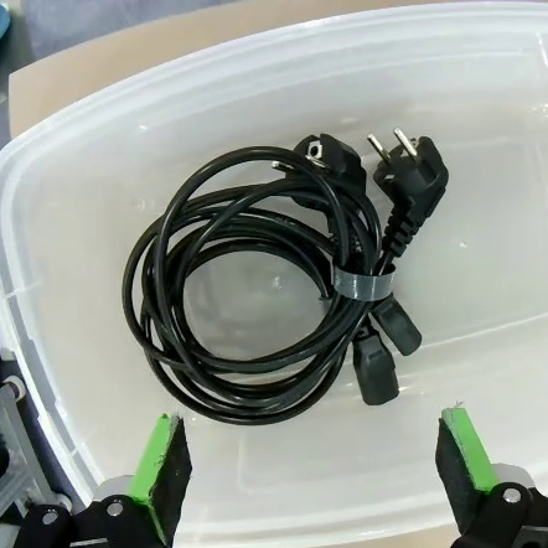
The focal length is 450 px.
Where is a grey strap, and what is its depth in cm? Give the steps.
Location: (355, 283)
Edge pixels: (334, 283), (392, 288)
Span in the image = sqrt((392 - 334)**2 + (288 - 283)**2) = 58 px
Physical span ~ 2.8 cm
Distance from the camera = focal length * physical span / span in the image = 450 * 2.8 / 58 = 21.7 cm
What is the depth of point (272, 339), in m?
0.274
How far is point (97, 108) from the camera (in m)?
0.147
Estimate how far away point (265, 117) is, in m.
0.209
